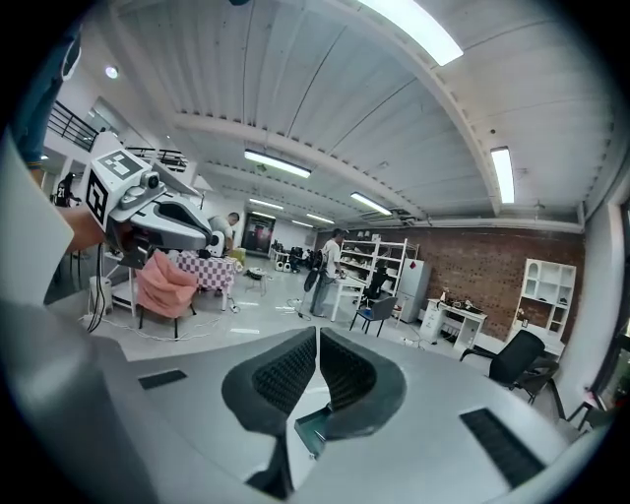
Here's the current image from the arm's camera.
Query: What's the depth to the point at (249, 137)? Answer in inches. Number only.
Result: 76.9
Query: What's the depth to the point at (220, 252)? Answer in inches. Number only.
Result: 88.3
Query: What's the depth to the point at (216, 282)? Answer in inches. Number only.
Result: 79.0
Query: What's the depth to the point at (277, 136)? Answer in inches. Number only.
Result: 82.2
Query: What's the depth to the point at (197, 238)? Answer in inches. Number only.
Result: 5.9
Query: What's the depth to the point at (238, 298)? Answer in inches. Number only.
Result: 108.1
